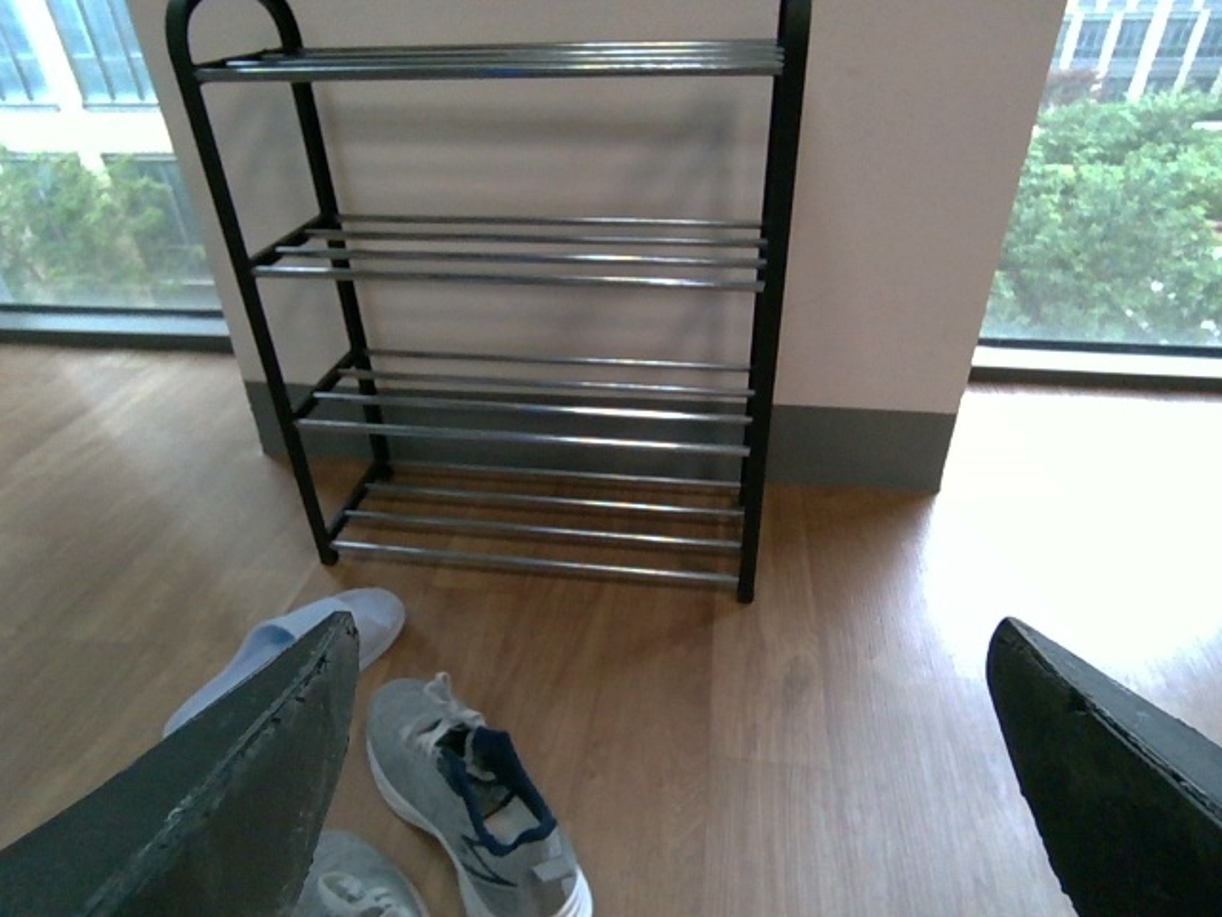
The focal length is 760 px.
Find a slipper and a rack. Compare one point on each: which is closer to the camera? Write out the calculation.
Slipper: pixel (375, 610), depth ≈ 78.9 cm
Rack: pixel (527, 497), depth ≈ 98.2 cm
Depths: 78.9 < 98.2
Answer: slipper
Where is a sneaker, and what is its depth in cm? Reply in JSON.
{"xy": [447, 772], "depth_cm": 55.0}
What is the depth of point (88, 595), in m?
0.859
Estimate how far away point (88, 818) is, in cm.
6.5
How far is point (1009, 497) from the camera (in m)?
1.004
